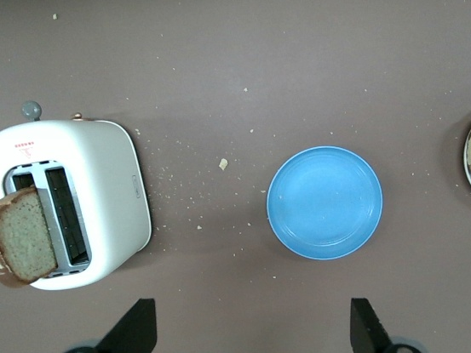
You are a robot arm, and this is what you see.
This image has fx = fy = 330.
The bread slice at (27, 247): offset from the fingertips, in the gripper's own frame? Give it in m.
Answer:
Left: 0.282 m, down: 0.036 m and forward: 0.218 m.
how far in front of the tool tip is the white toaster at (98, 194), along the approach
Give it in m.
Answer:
0.263 m.
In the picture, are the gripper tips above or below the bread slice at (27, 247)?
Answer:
Below.
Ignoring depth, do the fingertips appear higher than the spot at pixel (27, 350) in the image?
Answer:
Yes.
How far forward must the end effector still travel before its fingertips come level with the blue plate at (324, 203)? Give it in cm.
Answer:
41.8 cm.
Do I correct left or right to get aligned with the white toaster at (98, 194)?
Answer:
Left.
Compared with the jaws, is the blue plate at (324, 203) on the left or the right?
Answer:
Right.
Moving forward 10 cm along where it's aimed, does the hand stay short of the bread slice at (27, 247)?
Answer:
Yes.
